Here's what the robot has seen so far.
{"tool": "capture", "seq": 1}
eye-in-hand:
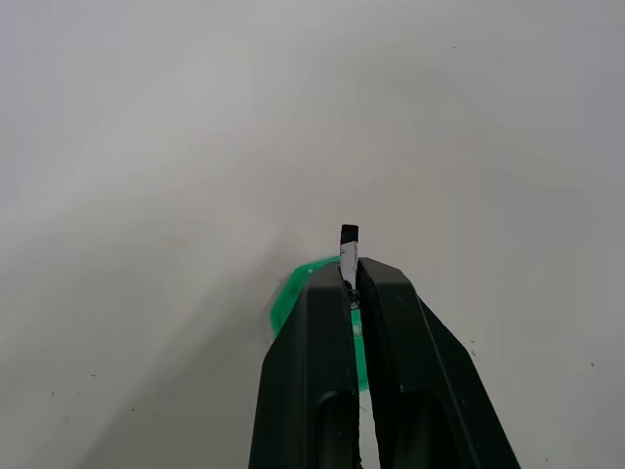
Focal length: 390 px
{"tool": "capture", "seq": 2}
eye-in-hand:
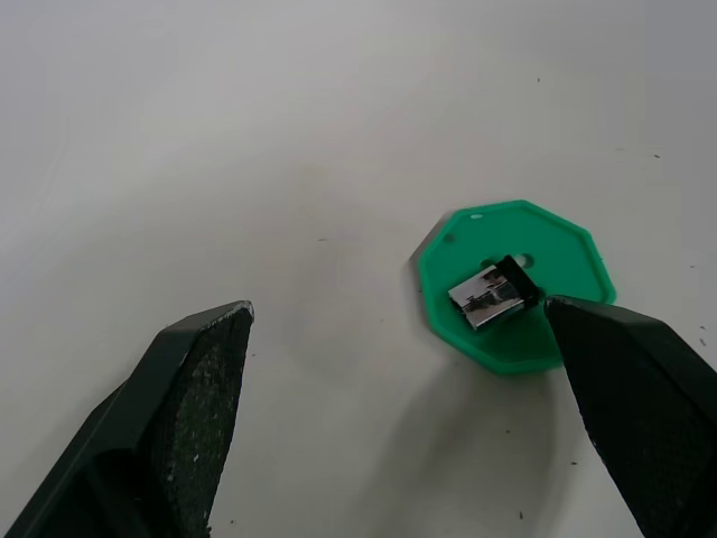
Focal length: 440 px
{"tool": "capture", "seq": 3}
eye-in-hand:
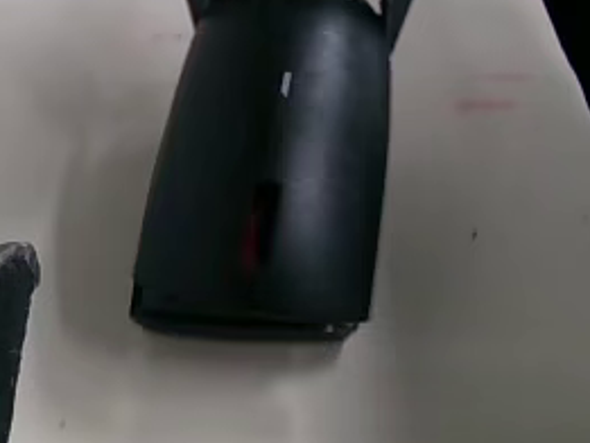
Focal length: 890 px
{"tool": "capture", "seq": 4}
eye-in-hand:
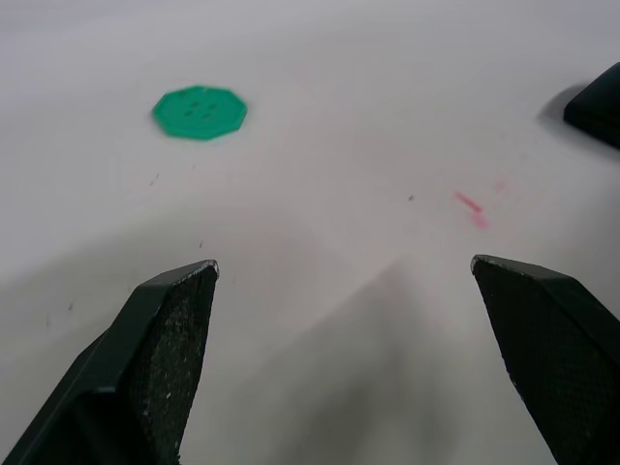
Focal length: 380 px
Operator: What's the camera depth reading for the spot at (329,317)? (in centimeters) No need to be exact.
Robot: The spot at (329,317) sits about 12 cm away.
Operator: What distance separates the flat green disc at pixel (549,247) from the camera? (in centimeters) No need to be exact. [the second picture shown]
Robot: The camera is 12 cm from the flat green disc at pixel (549,247).
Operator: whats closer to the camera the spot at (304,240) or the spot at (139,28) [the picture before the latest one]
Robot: It looks like the spot at (304,240) is nearer.
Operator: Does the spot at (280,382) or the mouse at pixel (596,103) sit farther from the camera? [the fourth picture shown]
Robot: The mouse at pixel (596,103), I'd say.
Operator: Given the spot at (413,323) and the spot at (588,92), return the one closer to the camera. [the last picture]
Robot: Going with the spot at (413,323).
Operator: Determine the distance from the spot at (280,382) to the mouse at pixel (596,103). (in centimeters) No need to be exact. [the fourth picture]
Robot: I'd say 22 cm.
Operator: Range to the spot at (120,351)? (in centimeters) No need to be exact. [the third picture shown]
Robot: That's 22 cm.
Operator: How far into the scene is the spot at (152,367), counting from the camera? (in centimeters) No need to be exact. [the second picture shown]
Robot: The depth is 7 cm.
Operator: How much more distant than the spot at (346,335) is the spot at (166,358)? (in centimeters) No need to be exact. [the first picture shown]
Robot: My estimate is 6 cm.
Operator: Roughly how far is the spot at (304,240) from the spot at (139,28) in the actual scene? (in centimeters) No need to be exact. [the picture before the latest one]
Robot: 17 cm
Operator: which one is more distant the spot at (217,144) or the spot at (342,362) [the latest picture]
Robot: My answer is the spot at (217,144).
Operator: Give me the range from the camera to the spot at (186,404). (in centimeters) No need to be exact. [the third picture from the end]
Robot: 7 cm or so.
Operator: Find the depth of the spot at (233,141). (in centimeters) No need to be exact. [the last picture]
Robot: Maybe 19 cm.
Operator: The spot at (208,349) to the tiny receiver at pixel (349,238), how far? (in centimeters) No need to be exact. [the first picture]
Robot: I'd say 6 cm.
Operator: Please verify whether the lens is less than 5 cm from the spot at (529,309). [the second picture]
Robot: no
